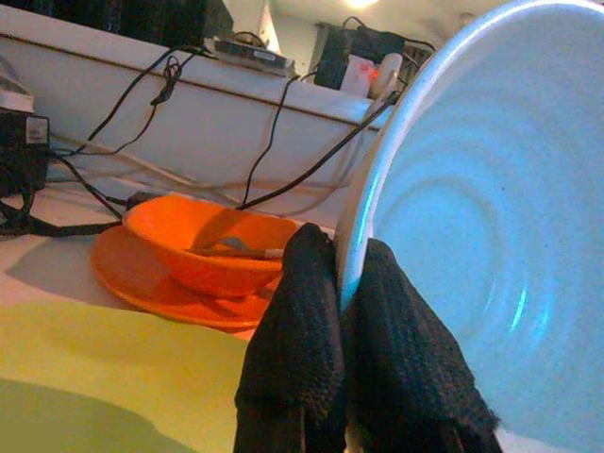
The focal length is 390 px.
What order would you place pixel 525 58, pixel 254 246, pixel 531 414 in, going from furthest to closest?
pixel 254 246
pixel 531 414
pixel 525 58

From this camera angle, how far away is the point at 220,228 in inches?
17.13

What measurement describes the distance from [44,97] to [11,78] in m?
0.049

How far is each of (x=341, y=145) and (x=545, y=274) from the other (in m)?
0.365

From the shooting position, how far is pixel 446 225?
0.143 meters

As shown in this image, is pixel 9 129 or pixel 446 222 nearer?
pixel 446 222

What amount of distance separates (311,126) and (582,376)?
0.443 metres

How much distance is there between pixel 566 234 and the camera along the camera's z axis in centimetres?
15.2

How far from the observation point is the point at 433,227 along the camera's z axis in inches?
5.56

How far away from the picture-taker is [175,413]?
0.213m

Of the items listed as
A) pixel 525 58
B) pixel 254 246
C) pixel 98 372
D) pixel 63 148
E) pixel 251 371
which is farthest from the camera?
pixel 63 148

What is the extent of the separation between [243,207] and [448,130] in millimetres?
413

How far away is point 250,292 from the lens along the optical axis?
0.363 m

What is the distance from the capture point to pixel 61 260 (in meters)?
0.355

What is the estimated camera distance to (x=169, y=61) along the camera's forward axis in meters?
0.486

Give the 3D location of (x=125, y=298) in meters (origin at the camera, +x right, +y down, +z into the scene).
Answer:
(-0.144, 0.055, 0.303)

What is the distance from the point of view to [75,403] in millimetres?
203

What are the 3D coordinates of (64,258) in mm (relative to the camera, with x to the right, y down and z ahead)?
(-231, 26, 362)

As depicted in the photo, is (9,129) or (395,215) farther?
(9,129)

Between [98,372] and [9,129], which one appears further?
[9,129]

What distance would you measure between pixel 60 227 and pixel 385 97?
0.432m

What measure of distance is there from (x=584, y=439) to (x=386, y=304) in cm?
13.1

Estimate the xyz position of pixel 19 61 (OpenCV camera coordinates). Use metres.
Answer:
(-0.395, -0.234, 0.519)
